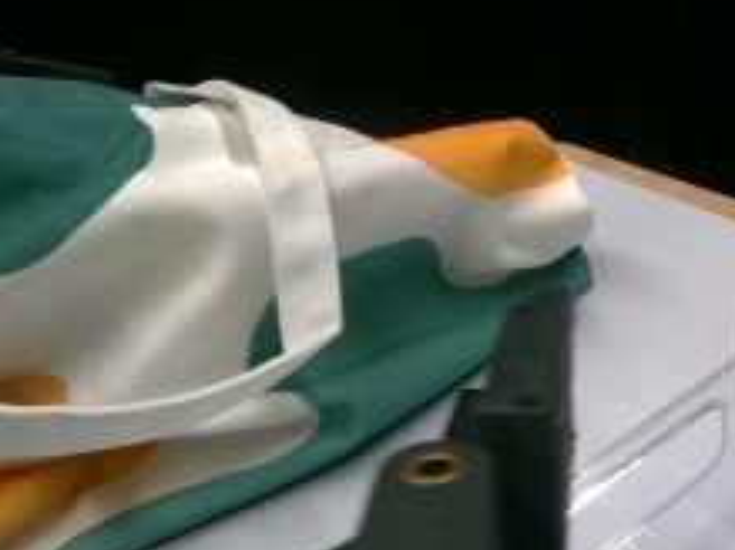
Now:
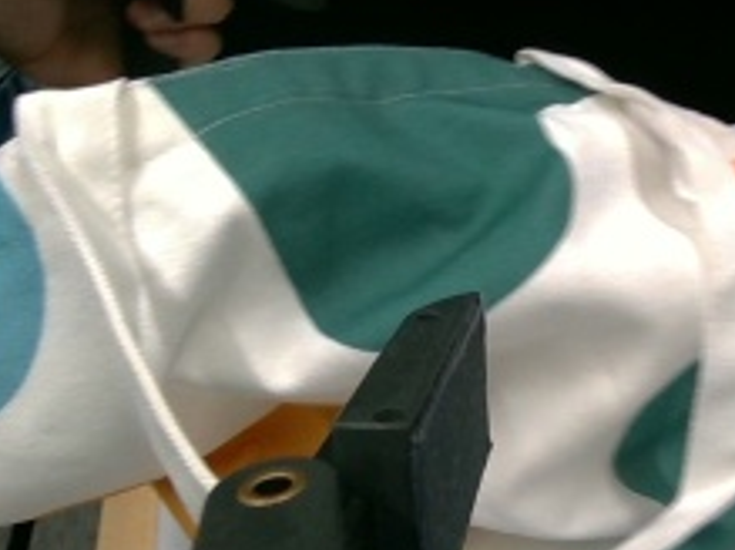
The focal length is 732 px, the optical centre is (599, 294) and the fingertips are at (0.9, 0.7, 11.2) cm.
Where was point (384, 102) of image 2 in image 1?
out of view
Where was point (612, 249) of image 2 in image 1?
[184, 177]
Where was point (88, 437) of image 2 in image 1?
out of view
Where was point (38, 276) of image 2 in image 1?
out of view
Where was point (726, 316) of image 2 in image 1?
[286, 212]
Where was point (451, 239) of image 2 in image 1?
[50, 197]
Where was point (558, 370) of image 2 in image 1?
[163, 285]
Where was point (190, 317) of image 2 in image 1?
out of view
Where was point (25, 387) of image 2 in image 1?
out of view
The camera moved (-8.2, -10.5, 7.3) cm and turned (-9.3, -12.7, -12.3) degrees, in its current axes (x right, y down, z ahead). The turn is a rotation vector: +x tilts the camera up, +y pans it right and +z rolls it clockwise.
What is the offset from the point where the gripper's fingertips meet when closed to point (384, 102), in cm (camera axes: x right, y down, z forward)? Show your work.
Same point in image 1: out of view, so can't triangulate
Estimated depth ≈ 24.2 cm
Right of the camera = (x − centre x) × depth / focal length = (384 − 599) × 24.2 / 732 = -7.1 cm
Down from the camera = (y − centre y) × depth / focal length = (102 − 294) × 24.2 / 732 = -6.3 cm
From the fingertips = (right, down, depth) − fingertips = (-7.1, -6.3, 24.2) − (0.9, 0.7, 11.2) = (-8.0, -7.0, 13.0) cm
Between the fingers? no
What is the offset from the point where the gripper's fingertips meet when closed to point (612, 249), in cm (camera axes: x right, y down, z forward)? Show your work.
Same point in image 1: (184, 177)
Lens distortion: small
Without the rotation = (184, 177) rotated by (9.3, 12.7, 12.3) degrees = (407, 1)
Disparity in y = 1 − 249 = -248 px
Pixels from centre = 1 − 294 = -293 px
Depth = (focal length × move down − pixels from centre × move ahead) / disparity = (732 × (-10.5) − (-293) × 7.3) / (-248) = (-7686 − (-2138.9)) / (-248) = -5547.1 / (-248) = 22.4 cm
Right of the camera = (x − centre x) × depth / focal length = (612 − 599) × 22.4 / 732 = 0.4 cm
Down from the camera = (y − centre y) × depth / focal length = (249 − 294) × 22.4 / 732 = -1.4 cm
From the fingertips = (right, down, depth) − fingertips = (0.4, -1.4, 22.4) − (0.9, 0.7, 11.2) = (-0.5, -2.1, 11.2) cm
Between the fingers? no
